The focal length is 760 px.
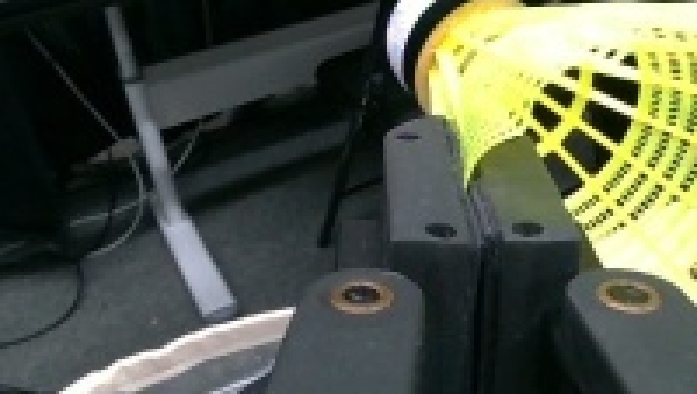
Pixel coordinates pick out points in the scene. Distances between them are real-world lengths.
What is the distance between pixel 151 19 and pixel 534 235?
173.9cm

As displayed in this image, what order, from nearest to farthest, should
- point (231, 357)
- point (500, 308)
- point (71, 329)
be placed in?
point (500, 308)
point (231, 357)
point (71, 329)

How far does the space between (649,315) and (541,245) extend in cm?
1.4

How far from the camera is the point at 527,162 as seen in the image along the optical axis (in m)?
0.101

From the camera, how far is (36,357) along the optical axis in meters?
1.504

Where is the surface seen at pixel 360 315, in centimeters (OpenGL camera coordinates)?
(0.1, -1.1, -7.3)

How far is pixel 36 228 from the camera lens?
1.654 meters

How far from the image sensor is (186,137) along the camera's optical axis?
190.5 centimetres

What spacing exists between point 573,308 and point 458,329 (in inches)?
0.60

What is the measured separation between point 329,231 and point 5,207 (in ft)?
2.233

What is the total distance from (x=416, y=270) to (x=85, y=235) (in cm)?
184.6

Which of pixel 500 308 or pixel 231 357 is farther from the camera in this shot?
pixel 231 357

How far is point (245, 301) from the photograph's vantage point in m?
1.554

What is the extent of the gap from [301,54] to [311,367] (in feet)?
5.507

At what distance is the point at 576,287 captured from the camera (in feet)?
0.248

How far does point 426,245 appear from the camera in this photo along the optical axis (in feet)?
0.270

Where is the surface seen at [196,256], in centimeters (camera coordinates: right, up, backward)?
(-32.0, -12.6, -165.0)

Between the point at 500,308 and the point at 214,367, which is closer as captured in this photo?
the point at 500,308

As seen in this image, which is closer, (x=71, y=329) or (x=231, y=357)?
(x=231, y=357)

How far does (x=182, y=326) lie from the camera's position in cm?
152.2

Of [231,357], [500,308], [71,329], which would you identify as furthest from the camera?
[71,329]

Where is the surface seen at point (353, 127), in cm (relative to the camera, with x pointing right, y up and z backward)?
(1.2, 11.6, -125.9)

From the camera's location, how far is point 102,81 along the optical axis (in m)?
1.839
